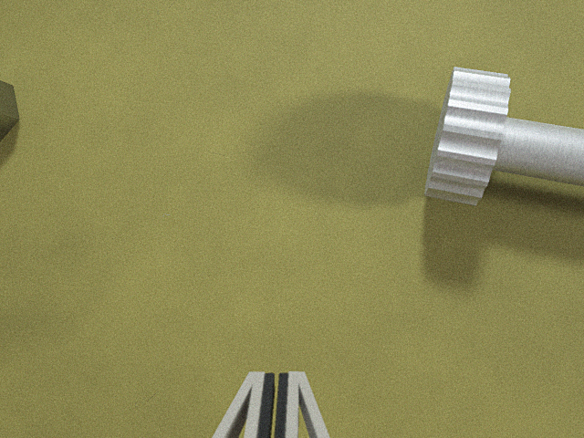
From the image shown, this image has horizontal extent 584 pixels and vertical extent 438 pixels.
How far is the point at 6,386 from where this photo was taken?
0.19 metres

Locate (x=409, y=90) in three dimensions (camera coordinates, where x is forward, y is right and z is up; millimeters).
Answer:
(159, 41, 44)

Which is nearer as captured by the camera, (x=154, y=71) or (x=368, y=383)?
(x=368, y=383)

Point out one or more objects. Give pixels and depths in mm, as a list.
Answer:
- bolt [539,149]: 125 mm

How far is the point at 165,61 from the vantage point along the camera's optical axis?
179 millimetres

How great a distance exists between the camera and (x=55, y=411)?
0.603 feet

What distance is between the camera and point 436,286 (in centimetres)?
15.5

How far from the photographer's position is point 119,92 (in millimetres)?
183

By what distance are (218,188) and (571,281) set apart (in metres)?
0.12

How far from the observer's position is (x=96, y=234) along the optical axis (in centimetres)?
18.3

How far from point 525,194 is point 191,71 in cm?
12.7

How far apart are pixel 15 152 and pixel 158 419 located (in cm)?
12.2

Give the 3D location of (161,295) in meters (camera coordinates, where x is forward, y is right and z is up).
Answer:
(0.176, -0.049, -0.029)

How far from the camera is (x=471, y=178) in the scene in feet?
0.40

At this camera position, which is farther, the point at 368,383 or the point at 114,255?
the point at 114,255

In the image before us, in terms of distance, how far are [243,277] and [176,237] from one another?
0.03 meters

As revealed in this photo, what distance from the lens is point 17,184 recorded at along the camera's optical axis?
191mm
